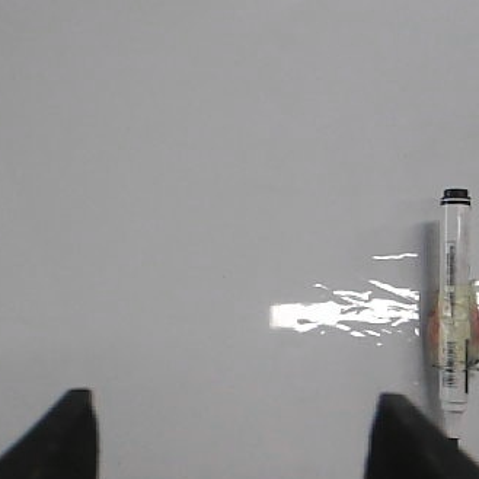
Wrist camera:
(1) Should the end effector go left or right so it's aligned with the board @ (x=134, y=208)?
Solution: left
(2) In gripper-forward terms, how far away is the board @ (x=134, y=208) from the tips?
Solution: 28.7 centimetres
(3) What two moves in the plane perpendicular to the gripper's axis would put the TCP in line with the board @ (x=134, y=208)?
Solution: 5.2 centimetres to the left / 5.5 centimetres down
